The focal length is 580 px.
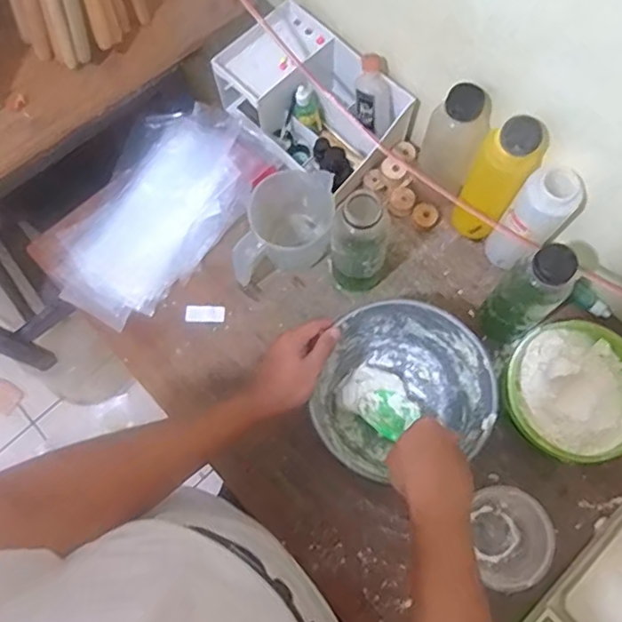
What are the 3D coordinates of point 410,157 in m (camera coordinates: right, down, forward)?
(0.135, -0.206, 0.782)

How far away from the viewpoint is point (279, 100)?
2.508 ft

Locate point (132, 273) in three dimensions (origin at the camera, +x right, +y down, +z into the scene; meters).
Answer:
(-0.233, -0.049, 0.759)

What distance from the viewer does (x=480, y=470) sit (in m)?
0.687

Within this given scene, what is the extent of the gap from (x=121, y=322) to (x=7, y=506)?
38.8cm

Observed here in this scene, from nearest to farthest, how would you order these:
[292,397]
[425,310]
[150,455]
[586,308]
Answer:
[150,455] < [292,397] < [425,310] < [586,308]

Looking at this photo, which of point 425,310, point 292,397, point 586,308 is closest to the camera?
point 292,397

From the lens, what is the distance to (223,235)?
767 millimetres

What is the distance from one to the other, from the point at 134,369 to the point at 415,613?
46.0cm

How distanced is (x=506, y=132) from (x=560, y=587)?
1.593 feet

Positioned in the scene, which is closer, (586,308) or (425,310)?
(425,310)

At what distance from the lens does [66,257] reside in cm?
76.3

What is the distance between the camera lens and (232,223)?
0.767m

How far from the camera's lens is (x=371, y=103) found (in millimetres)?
745

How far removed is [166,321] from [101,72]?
34.5 cm

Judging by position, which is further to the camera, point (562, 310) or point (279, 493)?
point (562, 310)

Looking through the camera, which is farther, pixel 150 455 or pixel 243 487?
pixel 243 487

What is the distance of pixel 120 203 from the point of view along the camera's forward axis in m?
0.796

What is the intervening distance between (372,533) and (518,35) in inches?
21.54

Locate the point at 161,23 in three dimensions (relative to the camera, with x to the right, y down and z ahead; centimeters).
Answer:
(-20.6, -39.5, 80.0)

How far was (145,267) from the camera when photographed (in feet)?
2.500

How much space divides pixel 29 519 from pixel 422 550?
0.276 metres

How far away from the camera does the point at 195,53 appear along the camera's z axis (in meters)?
0.801
